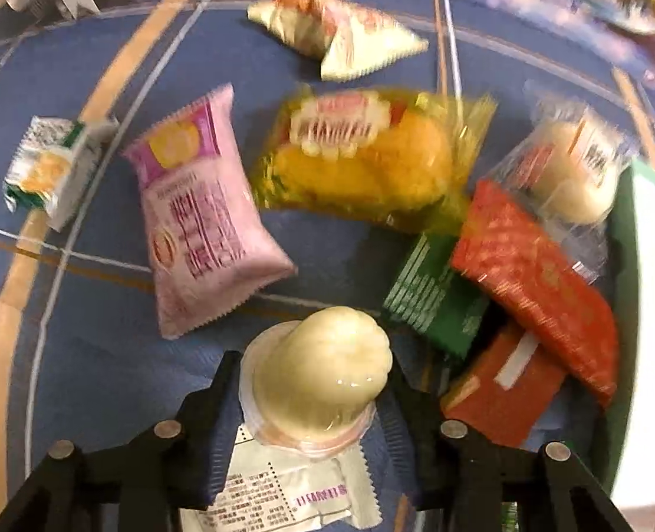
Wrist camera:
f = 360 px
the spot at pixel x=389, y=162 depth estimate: 0.195 meters.
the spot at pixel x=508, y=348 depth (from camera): 0.169 meters.
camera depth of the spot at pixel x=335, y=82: 0.274 meters.
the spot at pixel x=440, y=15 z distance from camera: 0.315 meters.
